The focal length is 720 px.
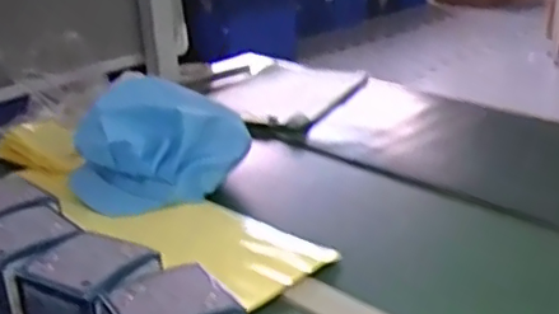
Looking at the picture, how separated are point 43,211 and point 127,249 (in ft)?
0.382

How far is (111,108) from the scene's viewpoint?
2.994 feet

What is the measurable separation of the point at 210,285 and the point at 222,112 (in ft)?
1.711

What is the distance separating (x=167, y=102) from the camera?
921mm

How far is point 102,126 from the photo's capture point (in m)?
0.902

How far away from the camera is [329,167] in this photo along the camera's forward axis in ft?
3.912

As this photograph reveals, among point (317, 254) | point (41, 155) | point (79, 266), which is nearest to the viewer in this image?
point (79, 266)

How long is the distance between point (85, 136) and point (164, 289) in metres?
0.421

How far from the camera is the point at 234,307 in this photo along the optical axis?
0.518 meters

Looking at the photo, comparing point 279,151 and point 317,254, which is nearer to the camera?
point 317,254

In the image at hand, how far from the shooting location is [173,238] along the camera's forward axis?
89.1 centimetres

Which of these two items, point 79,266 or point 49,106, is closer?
point 79,266

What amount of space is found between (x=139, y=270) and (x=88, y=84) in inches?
26.94

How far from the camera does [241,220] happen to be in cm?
93.1

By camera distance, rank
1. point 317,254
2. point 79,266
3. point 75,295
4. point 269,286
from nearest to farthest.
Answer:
point 75,295 < point 79,266 < point 269,286 < point 317,254

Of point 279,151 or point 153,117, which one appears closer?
point 153,117

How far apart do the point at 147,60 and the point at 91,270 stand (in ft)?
2.585

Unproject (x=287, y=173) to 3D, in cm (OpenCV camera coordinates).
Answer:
(1.3, 2.7, 117.3)

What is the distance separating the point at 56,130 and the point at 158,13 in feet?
1.014

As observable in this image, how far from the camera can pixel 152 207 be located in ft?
2.836

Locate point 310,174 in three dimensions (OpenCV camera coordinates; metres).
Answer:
(0.051, 0.029, 1.188)

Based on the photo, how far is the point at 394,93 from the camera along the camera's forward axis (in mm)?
1329

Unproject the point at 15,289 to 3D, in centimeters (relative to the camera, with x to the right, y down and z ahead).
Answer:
(-21.3, 10.8, 59.9)
